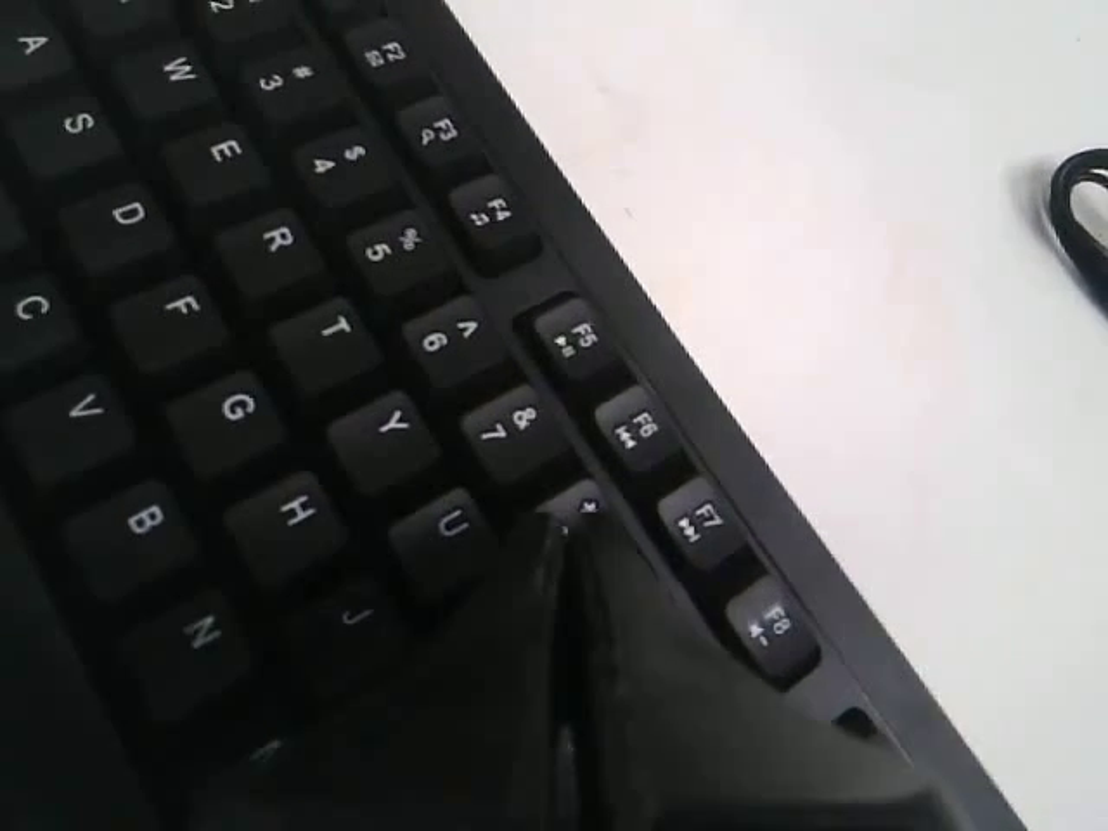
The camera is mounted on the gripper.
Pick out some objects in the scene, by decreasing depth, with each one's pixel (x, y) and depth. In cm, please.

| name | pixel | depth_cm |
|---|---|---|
| black cable | [1089, 257] | 21.7 |
| black keyboard | [300, 315] | 13.9 |

